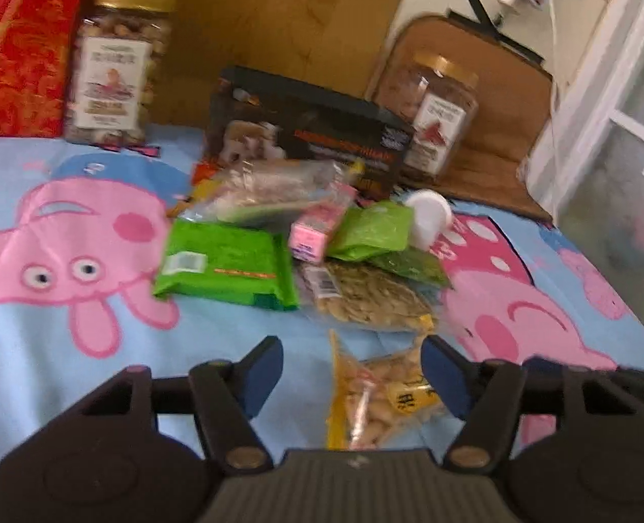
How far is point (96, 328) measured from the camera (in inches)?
6.24

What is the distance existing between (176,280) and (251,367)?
10.4cm

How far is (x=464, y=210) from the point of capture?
43.7cm

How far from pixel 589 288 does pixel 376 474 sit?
1.544 ft

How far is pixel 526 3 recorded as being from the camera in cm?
40.7

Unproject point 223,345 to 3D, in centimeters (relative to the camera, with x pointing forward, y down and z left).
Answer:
(18.0, 4.1, 4.9)

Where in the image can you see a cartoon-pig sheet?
(44, 313)

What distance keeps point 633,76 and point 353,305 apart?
26.33 inches

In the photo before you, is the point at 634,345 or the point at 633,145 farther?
the point at 633,145

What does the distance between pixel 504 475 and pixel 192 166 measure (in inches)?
12.79

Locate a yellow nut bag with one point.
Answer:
(379, 400)

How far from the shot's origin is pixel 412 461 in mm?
58

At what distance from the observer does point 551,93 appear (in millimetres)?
542

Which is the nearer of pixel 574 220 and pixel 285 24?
pixel 285 24

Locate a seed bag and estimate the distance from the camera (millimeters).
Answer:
(374, 295), 231 millimeters

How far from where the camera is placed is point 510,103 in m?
0.537

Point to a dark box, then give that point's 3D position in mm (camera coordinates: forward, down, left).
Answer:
(308, 130), at (282, -101, 12)

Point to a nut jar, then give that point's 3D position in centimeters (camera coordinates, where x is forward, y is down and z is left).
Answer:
[117, 69], at (26.5, -16.4, 18.2)

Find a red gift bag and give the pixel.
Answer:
[3,38]

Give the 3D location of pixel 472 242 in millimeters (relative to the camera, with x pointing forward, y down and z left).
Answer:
(369, -19, -154)

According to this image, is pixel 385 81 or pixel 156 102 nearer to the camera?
pixel 156 102

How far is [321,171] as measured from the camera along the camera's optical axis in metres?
0.250

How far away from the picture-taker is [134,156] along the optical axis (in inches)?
11.70
